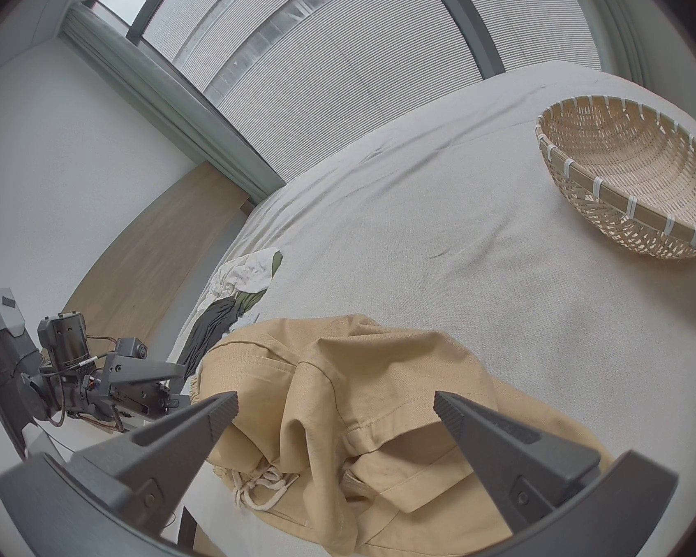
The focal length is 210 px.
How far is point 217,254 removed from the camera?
3.539 ft

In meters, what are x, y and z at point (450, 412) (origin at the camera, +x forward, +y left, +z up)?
(0.073, -0.042, -0.053)

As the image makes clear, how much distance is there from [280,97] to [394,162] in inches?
37.32

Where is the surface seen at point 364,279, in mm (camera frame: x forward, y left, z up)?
(317, -25, -2)

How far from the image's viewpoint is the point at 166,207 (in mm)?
847

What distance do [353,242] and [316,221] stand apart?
203 mm

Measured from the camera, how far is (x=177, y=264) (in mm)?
843

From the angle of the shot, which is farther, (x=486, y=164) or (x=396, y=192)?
(x=396, y=192)

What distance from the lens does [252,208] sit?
4.446 ft

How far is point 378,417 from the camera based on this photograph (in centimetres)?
13.6

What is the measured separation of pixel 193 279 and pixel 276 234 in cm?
61.1

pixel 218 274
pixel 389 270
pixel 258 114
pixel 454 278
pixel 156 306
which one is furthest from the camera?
pixel 258 114

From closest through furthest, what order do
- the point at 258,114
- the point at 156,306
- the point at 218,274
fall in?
the point at 218,274
the point at 156,306
the point at 258,114

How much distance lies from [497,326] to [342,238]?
318 millimetres

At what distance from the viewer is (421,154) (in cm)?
45.2

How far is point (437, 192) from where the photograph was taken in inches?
13.33

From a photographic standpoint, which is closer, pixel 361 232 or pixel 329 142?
pixel 361 232

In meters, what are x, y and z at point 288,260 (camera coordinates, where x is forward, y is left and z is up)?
(0.517, 0.148, 0.046)

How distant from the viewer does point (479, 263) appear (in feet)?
0.723

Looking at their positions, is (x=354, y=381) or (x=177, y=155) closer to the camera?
(x=354, y=381)

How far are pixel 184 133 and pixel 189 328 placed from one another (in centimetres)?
117.4

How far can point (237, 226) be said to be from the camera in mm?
1255

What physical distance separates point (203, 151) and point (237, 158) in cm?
24.3
